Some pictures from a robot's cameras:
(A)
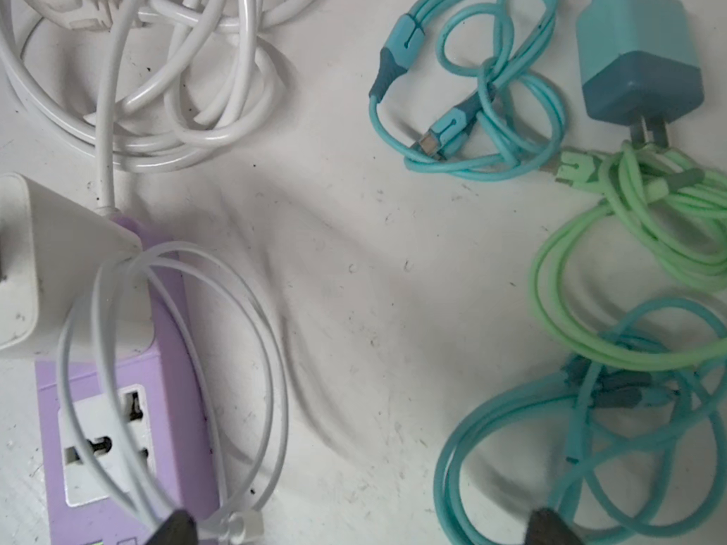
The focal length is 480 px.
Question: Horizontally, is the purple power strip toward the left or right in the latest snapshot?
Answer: left

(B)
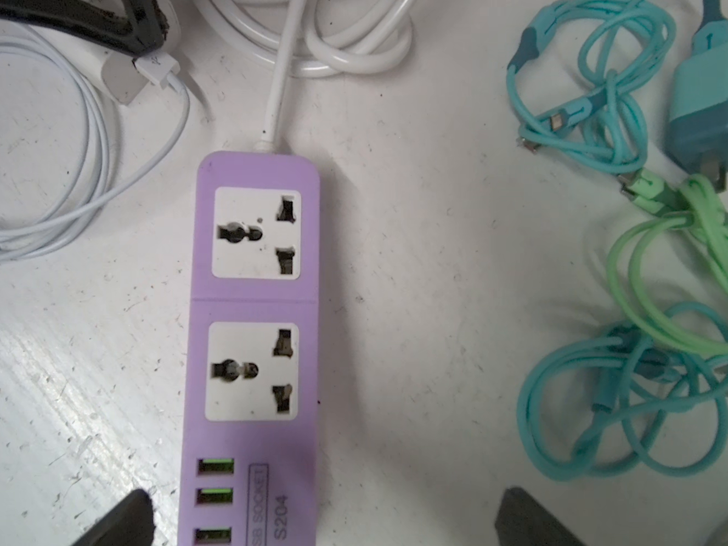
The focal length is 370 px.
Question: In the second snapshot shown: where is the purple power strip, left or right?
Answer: left

